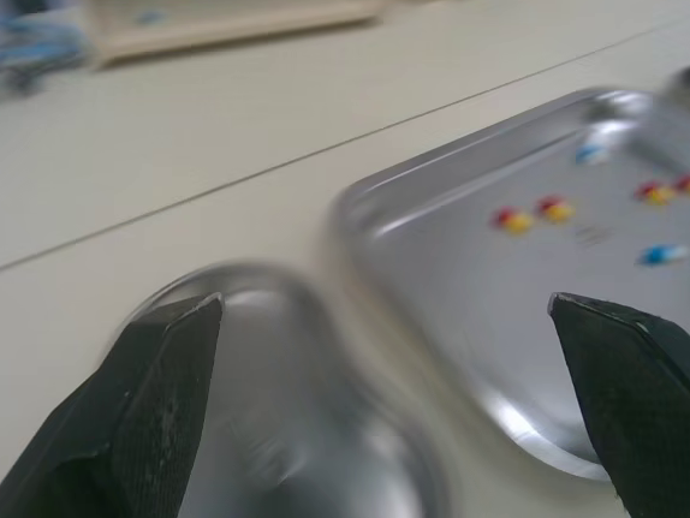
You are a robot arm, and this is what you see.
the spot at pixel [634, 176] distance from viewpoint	0.326 metres
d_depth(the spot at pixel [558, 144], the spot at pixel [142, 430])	0.284 metres
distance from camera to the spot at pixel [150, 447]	0.065 metres
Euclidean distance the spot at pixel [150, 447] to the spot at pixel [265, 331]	0.168 metres
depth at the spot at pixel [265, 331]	0.232 metres
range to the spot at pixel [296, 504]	0.182 metres
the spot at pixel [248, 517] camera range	0.178 metres
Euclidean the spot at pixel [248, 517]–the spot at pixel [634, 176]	0.320 metres
